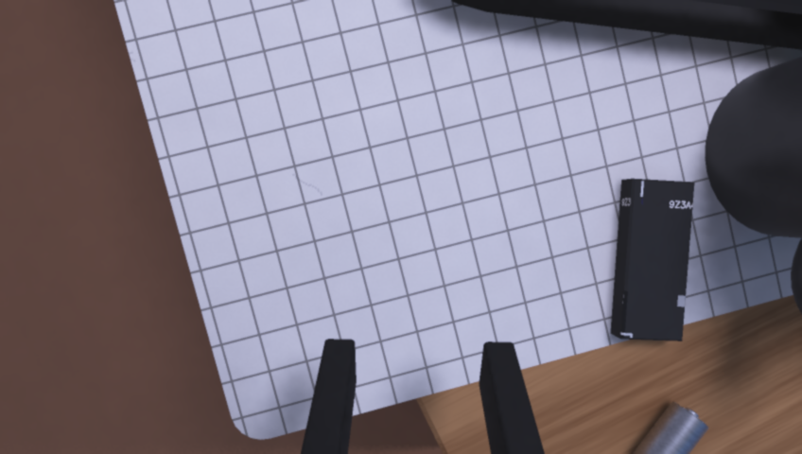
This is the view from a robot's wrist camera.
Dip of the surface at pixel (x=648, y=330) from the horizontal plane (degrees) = 0
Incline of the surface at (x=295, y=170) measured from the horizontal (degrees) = 0
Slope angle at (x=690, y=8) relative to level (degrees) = 90
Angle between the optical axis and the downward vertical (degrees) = 4
